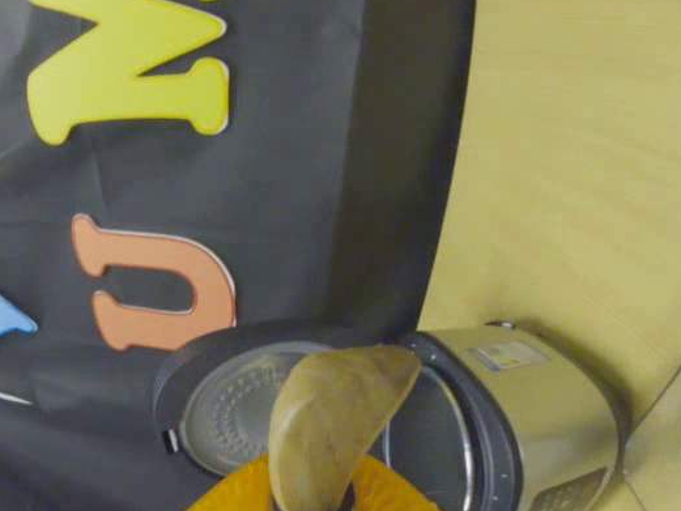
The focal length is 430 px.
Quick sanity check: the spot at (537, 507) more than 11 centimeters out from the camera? Yes.
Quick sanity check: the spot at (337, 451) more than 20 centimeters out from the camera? No.
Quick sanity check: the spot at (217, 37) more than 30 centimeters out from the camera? Yes.
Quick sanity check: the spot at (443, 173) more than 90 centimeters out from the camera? No.
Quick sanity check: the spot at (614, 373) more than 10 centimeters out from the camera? Yes.
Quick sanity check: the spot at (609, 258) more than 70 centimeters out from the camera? No.
